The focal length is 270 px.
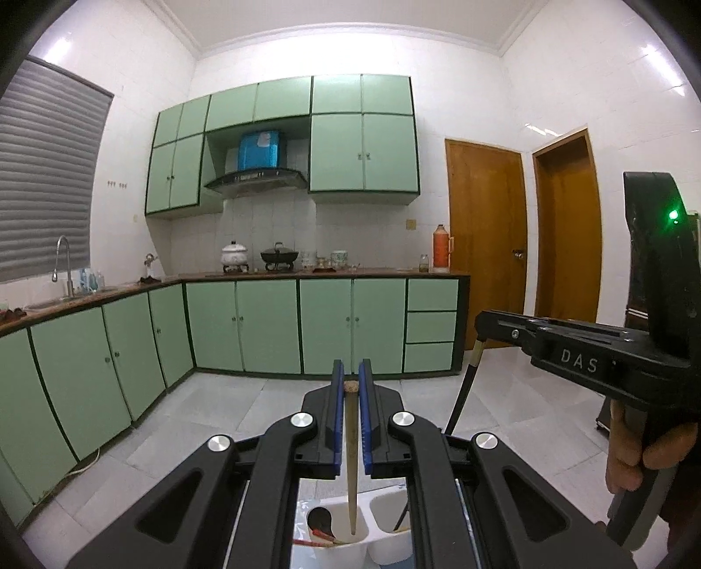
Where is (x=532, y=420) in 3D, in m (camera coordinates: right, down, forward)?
(1.084, 0.736, 1.216)

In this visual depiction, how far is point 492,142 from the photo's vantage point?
2085 millimetres

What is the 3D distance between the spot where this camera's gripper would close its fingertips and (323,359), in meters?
1.818

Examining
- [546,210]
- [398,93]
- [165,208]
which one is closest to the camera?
[398,93]

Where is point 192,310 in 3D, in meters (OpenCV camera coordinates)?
(-1.243, 0.101, 1.839)

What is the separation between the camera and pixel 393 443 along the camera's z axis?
0.071 metres

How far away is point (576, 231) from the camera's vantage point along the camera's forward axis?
1703 millimetres

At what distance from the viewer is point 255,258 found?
2302 mm

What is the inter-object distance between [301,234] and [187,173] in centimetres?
115.6

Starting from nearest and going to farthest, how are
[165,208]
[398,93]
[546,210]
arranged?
[398,93], [165,208], [546,210]

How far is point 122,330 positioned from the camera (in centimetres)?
109.9

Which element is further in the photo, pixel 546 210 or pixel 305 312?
pixel 546 210

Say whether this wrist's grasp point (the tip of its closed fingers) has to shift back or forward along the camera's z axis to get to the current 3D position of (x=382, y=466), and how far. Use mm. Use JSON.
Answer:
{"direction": "back", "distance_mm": 66}

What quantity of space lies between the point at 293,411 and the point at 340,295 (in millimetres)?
818

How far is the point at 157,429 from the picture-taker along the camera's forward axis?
1.119m

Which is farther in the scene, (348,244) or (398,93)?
(348,244)

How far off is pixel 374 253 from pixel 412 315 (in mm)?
724

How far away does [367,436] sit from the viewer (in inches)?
2.92

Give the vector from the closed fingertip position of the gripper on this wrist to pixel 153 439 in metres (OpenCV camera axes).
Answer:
(-1.086, 0.745, 0.887)

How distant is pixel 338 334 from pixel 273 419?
739mm

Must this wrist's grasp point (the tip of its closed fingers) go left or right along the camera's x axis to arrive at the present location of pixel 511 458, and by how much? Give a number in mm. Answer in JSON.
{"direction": "right", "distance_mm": 44}

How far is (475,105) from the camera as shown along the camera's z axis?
2010 millimetres

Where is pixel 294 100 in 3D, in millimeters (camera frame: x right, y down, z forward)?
(-438, -1533, 1637)

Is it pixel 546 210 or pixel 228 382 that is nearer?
pixel 228 382

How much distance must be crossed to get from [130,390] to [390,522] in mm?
1572

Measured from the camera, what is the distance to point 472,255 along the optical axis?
2296mm

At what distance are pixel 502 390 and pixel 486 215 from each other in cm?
157.0
